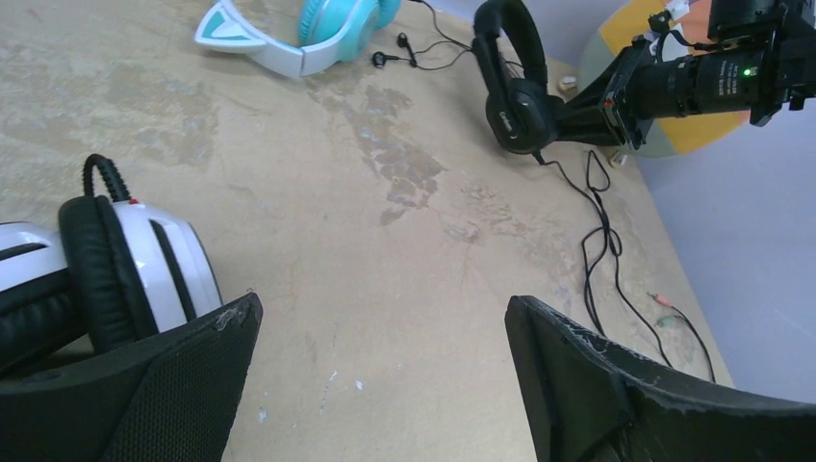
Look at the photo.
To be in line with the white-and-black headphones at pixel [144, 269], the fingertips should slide 104 mm left.
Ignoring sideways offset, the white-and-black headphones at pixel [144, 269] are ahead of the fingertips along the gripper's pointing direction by 23 mm.
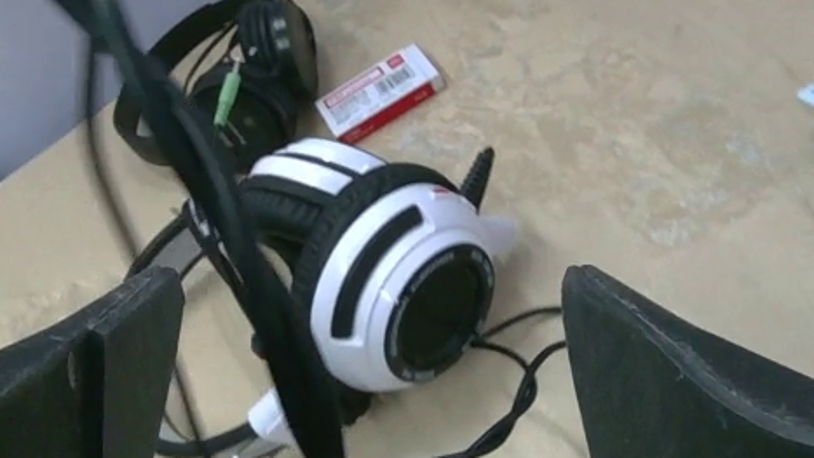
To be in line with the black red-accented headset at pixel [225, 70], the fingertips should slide 90 mm left.
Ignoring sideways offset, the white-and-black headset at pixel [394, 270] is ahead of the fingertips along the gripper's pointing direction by 88 mm.
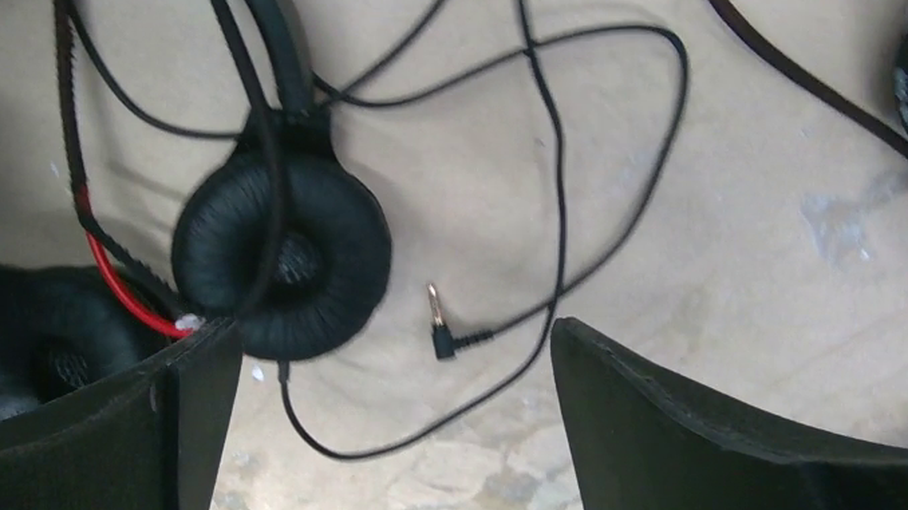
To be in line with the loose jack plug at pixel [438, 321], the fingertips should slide 15 mm right.
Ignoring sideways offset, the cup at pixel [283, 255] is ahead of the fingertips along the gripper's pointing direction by 33 mm.
